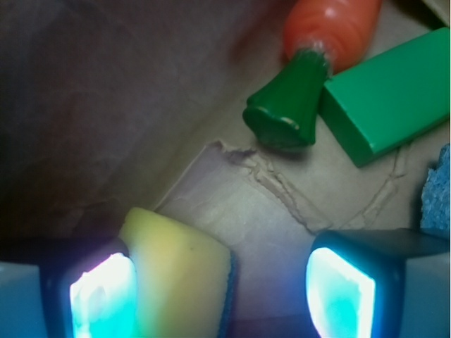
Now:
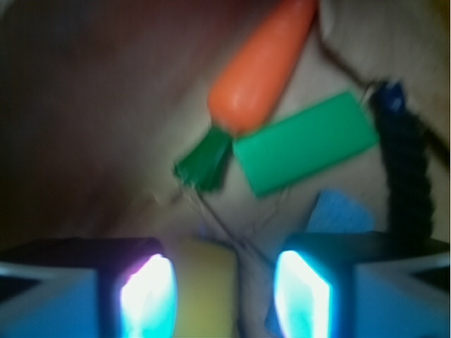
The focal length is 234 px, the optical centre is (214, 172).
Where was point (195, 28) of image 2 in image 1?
out of view
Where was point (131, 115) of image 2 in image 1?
[180, 53]
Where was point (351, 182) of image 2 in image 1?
out of view
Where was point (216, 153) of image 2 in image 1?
[310, 81]
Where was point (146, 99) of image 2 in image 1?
[201, 36]
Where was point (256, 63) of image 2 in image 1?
out of view
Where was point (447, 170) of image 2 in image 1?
out of view
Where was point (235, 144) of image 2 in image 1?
[330, 80]
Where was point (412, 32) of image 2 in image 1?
out of view
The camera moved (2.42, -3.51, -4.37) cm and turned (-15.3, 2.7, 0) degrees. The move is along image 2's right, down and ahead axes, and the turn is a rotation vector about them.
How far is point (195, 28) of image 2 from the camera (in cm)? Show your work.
Same point in image 1: out of view, so can't triangulate
Depth by eye: about 10.6 cm
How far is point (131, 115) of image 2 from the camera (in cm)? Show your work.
Same point in image 1: (180, 53)
Lens distortion: small
Corrected for the turn = (180, 53) rotated by (15.3, -2.7, 0) degrees = (160, -42)
Disparity in y = -42 - 115 = -157 px
Pixels from centre = -42 - 172 = -214 px
Depth = (focal length * move down - pixels from centre * move ahead) / disparity = (234 * (-3.51) - (-214) * (-4.37)) / (-157) = (-821.34 - 935.18) / (-157) = -1756.52 / (-157) = 11.2 cm
